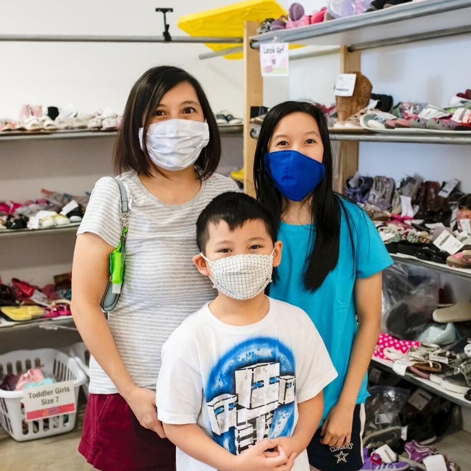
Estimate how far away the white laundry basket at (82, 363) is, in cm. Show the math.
Edge pixels: (69, 347), (88, 397)
Physical span across the line of sight: about 31.9 cm
Apparent span = sqrt((88 - 69)^2 + (397 - 347)^2) = 53 px
Focal length: about 620 px
Depth = focal length * physical span / apparent span = 620 * 31.9 / 53 = 373.2 cm
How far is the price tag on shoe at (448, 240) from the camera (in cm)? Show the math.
Edge pixels: (437, 235), (457, 251)
Physical span across the line of sight: about 11.2 cm
Apparent span = sqrt((457 - 437)^2 + (251 - 235)^2) = 26 px
Depth = focal length * physical span / apparent span = 620 * 11.2 / 26 = 267.1 cm
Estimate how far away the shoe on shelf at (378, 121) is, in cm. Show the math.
Edge pixels: (359, 121), (396, 117)
Physical span across the line of sight: about 17.4 cm
Apparent span = sqrt((396 - 359)^2 + (121 - 117)^2) = 37 px
Depth = focal length * physical span / apparent span = 620 * 17.4 / 37 = 291.6 cm
